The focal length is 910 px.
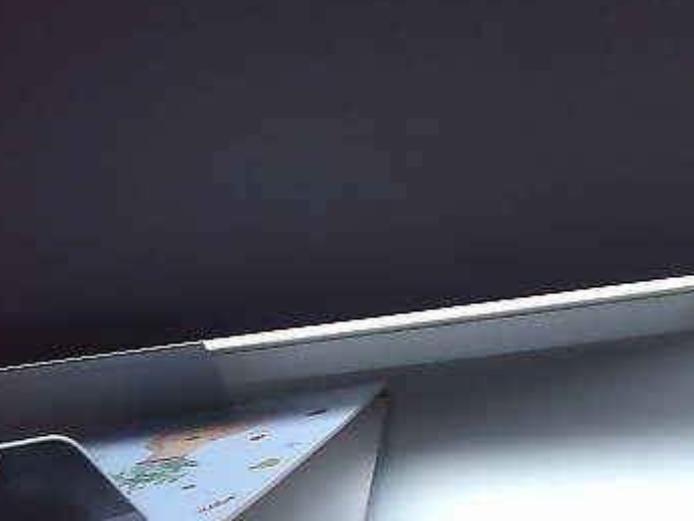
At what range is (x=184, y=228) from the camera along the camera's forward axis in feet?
1.871

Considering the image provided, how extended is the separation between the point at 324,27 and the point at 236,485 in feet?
0.708

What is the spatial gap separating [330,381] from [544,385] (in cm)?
15.0

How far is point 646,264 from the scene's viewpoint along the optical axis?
51.1 centimetres

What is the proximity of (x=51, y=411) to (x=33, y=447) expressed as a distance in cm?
41.5

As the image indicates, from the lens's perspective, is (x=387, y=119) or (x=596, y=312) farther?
(x=596, y=312)

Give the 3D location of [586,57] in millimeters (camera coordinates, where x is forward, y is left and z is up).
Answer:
(427, -112, 95)

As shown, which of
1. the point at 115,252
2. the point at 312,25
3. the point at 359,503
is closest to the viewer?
the point at 312,25

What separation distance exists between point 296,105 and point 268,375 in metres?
0.223

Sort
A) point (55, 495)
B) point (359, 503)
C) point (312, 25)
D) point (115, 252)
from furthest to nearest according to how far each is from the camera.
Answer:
point (115, 252) > point (359, 503) > point (312, 25) > point (55, 495)

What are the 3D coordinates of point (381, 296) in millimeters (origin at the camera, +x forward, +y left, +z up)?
(573, -21, -23)

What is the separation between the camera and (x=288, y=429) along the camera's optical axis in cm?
51.4

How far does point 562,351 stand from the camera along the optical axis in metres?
0.548

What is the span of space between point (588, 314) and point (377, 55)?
219 millimetres

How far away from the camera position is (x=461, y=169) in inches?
19.25

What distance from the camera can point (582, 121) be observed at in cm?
45.1

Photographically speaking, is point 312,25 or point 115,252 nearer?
point 312,25

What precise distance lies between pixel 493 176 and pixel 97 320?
0.309 m

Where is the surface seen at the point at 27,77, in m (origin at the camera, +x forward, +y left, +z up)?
(0.518, 0.165, 0.094)

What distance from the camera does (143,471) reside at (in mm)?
491

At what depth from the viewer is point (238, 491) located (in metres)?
0.394

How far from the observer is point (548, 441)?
0.501 metres
